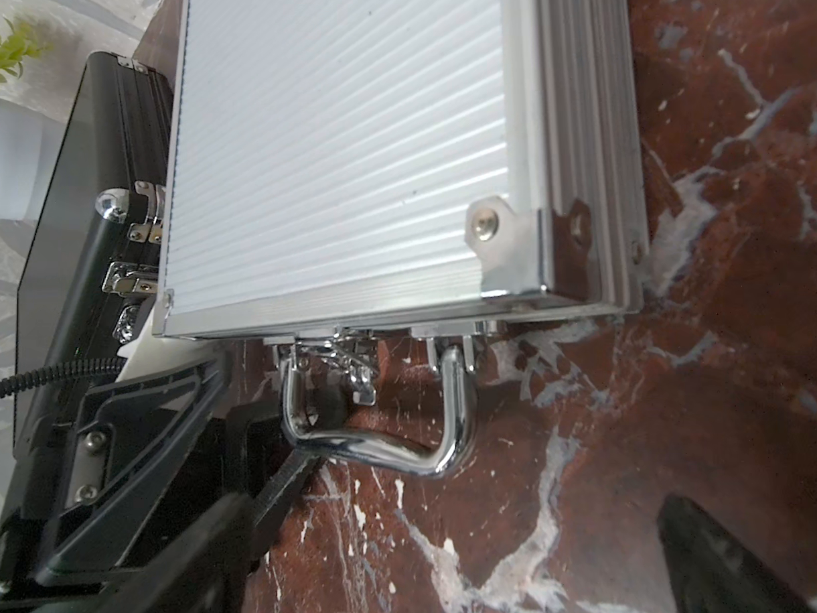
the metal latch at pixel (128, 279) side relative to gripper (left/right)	left
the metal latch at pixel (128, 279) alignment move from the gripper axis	22.8 cm to the left / 6.6 cm down
